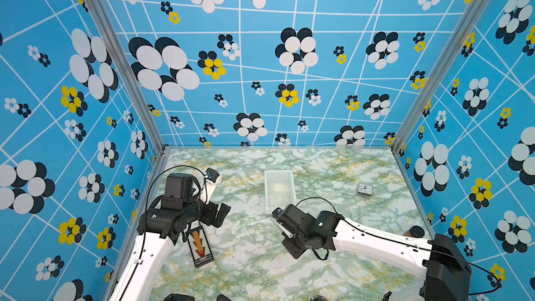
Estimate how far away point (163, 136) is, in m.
1.227
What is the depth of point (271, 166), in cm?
115.5
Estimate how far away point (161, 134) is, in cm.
120.7
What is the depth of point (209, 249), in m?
0.885
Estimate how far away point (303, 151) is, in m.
1.220
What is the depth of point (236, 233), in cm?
94.1
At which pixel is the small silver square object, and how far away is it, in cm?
(365, 188), 104.2 cm
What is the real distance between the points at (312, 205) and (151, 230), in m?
0.681
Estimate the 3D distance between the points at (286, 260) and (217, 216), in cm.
34.9
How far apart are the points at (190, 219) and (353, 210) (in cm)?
67.8
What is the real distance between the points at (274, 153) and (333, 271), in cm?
58.8
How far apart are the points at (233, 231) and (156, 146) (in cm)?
61.4
